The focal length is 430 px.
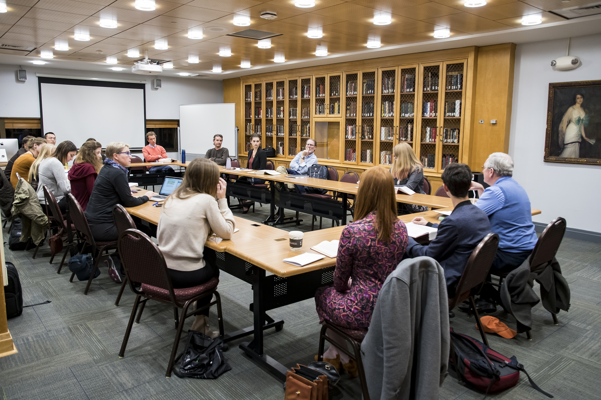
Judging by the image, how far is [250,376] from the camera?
2.48 metres

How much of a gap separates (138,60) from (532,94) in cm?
682

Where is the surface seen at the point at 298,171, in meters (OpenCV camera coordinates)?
(-0.03, -0.46, 6.95)

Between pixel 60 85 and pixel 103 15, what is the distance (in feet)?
18.7

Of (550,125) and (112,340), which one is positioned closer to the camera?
(112,340)

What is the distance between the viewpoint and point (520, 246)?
310 cm

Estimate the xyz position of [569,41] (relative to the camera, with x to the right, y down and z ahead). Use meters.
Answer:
(3.54, -2.08, 5.68)

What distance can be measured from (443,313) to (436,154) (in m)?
5.52

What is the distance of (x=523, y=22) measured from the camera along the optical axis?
502 centimetres

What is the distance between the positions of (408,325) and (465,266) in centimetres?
93

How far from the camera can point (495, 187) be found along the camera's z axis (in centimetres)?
314

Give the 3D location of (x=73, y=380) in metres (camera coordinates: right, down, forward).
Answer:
(-1.28, 1.02, 2.44)

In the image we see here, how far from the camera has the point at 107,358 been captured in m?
2.68

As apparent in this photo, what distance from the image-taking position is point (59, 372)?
252 centimetres

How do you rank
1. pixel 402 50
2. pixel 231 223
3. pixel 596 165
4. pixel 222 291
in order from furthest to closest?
pixel 402 50, pixel 596 165, pixel 222 291, pixel 231 223

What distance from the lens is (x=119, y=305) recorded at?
3494mm

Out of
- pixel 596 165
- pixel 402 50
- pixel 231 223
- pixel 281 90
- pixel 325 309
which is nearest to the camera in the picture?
pixel 325 309

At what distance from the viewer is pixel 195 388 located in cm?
237

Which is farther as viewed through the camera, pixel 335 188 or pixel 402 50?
pixel 402 50

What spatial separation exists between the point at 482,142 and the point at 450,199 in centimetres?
247

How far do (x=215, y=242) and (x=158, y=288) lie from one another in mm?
427

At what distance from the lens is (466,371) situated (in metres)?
2.36
